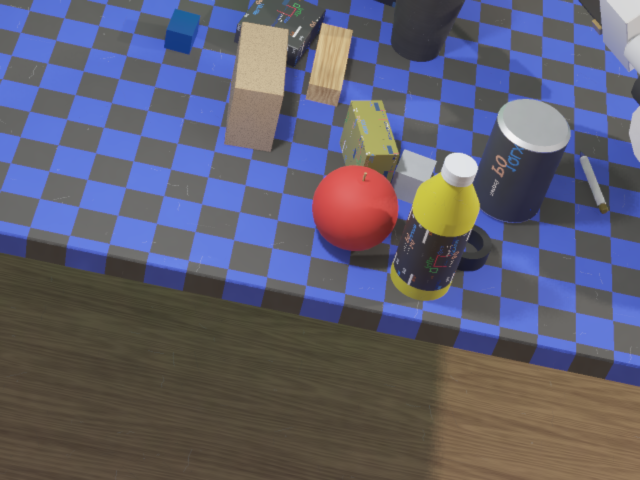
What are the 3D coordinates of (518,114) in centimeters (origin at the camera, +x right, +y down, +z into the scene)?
(19.5, -12.3, 146.2)

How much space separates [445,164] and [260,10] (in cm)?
39.2

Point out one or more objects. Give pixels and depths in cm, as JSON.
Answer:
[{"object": "block", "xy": [182, 31], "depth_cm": 157.9}, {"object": "box", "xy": [290, 17], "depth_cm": 162.7}]

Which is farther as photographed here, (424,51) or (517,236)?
(424,51)

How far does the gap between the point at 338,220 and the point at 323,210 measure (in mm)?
19

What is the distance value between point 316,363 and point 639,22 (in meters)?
0.882

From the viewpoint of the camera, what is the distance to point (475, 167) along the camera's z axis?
1332mm

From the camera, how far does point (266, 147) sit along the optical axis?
1515 mm

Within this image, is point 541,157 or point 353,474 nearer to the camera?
point 541,157

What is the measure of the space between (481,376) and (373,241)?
3.011 ft

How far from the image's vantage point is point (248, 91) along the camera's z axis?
1.460m

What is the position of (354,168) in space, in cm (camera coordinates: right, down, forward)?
(3.3, -6.8, 142.2)

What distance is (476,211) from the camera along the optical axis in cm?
135.8

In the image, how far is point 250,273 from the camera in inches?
55.38

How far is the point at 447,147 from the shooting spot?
5.167 ft

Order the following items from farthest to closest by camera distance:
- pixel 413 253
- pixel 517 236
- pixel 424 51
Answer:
pixel 424 51, pixel 517 236, pixel 413 253

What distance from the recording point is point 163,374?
7.146ft

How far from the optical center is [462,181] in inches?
52.18
